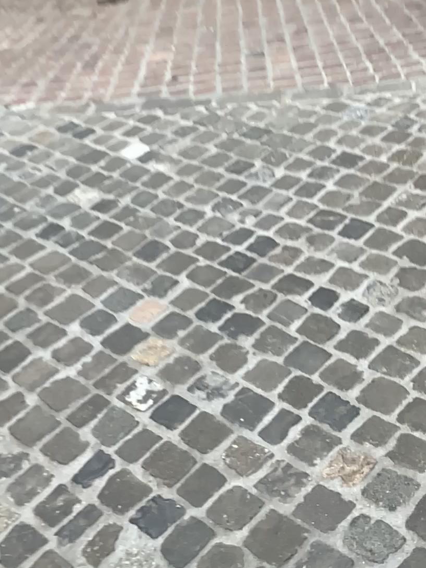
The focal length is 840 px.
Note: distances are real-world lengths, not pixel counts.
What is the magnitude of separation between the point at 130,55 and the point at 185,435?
279cm

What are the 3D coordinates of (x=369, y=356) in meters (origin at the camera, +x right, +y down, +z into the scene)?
(0.38, 0.18, 2.01)

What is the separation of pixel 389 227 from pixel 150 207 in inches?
32.0

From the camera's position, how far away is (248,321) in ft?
7.24

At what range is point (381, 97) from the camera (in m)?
3.22

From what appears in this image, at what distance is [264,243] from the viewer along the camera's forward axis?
8.19 feet

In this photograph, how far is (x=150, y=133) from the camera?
3.27 metres

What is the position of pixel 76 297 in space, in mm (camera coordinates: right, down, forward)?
(-391, 38, 2438)

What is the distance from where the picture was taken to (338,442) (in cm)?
180

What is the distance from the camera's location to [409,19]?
13.0 ft

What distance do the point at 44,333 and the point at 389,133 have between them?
1.42 metres

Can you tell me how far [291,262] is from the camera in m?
2.39

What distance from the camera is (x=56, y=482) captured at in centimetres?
187

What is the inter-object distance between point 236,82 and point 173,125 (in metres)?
0.55

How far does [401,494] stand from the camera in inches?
65.6

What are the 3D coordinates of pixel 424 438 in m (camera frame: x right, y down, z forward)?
(0.45, 0.33, 1.77)
